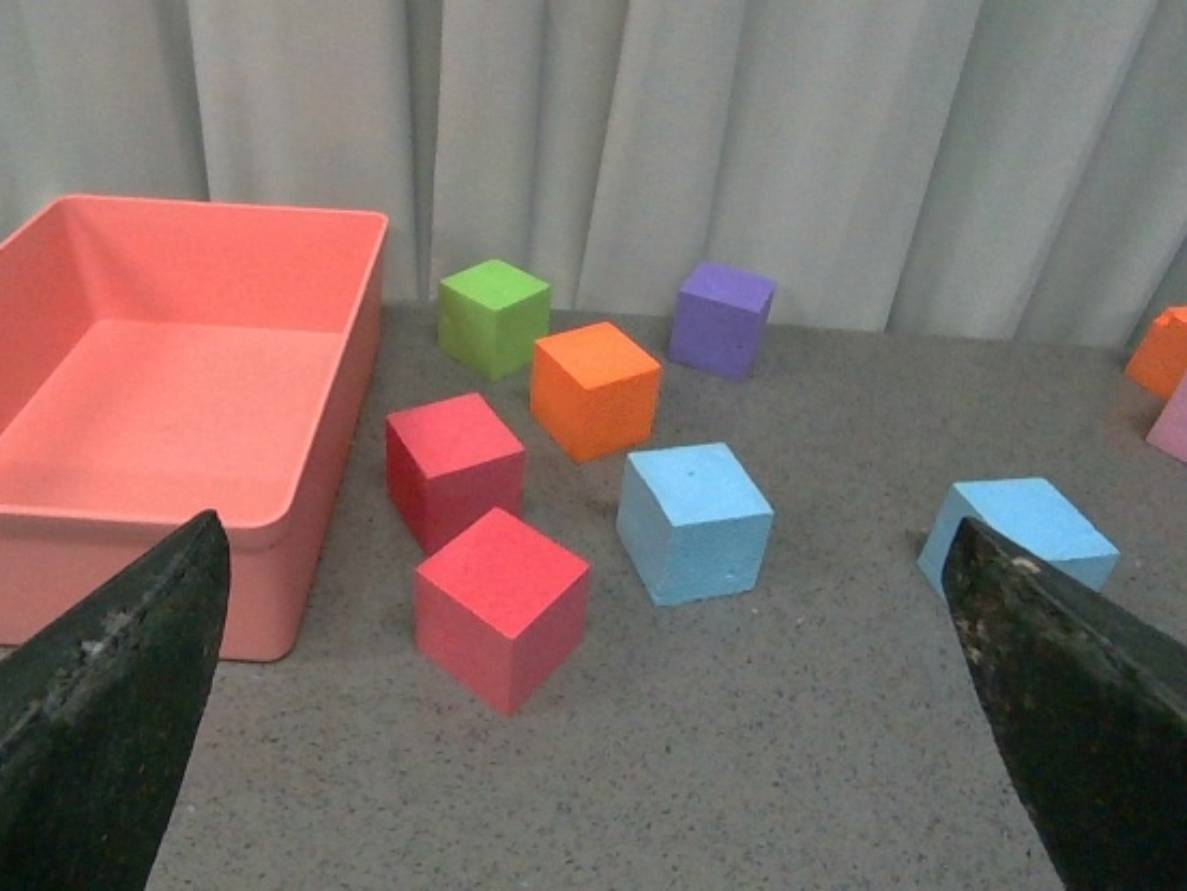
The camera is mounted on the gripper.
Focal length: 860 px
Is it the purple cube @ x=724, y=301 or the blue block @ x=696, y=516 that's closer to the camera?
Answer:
blue block
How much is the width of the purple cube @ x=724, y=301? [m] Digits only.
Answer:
0.06
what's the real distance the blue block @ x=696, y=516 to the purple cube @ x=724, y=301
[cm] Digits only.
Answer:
24
